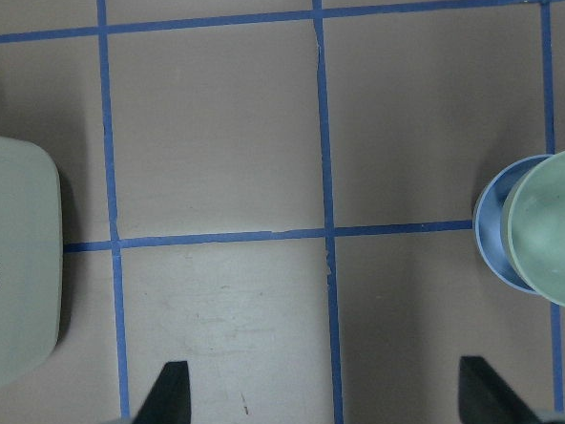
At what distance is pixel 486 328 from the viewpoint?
1.588 feet

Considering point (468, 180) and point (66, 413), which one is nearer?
point (468, 180)

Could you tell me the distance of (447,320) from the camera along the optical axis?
0.486 metres

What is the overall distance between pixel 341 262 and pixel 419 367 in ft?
0.475

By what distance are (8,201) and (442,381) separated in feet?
1.573

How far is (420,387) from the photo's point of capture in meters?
0.489

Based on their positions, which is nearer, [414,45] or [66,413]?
[414,45]

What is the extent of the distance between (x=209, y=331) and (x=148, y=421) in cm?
40.1

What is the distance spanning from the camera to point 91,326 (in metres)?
0.508

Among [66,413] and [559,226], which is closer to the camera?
[559,226]

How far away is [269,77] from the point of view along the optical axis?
49.0cm

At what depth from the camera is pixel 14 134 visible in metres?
0.507

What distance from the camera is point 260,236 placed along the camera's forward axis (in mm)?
495

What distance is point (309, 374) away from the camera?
49.6 cm

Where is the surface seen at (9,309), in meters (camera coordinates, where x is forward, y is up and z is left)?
(0.412, -0.091, 0.253)

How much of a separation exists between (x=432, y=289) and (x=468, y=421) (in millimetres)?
364

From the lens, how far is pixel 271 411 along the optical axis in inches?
19.64

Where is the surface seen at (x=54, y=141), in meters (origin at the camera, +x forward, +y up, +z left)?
(0.505, 0.080, 0.259)

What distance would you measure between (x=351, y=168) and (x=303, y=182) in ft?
0.183

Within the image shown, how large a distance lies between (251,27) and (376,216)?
9.87 inches

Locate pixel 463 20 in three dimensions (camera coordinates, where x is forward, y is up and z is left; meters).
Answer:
(0.476, 0.208, -0.196)
